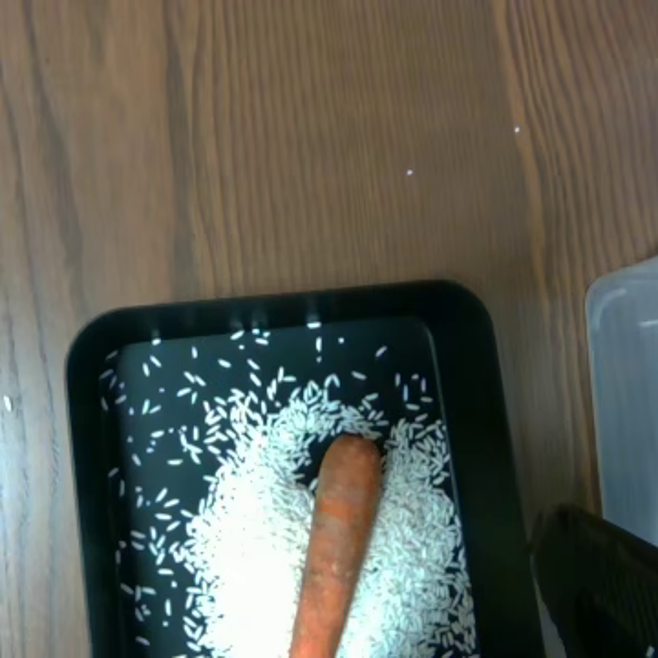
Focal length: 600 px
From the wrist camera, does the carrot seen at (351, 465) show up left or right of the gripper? right
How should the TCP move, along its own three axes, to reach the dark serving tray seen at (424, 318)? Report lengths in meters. right: 0.085 m, then down: 0.054 m, then forward: 0.201 m
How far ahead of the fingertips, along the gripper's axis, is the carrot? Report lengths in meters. 0.140 m
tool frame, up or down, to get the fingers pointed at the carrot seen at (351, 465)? down
